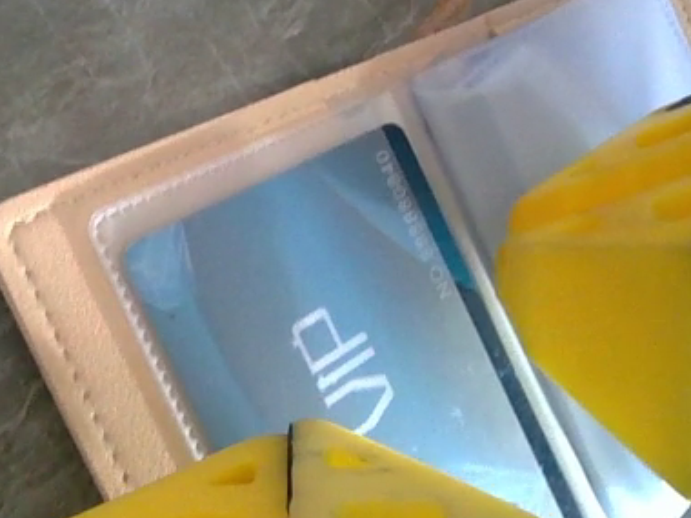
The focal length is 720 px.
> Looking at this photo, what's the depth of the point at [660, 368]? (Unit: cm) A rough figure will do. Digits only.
8
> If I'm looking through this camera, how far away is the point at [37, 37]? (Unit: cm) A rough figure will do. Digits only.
10
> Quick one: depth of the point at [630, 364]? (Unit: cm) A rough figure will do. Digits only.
9
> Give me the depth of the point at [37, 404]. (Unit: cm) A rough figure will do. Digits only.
10
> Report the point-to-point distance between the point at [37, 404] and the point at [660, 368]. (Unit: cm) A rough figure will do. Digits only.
8
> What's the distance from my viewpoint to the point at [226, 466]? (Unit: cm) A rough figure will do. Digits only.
8
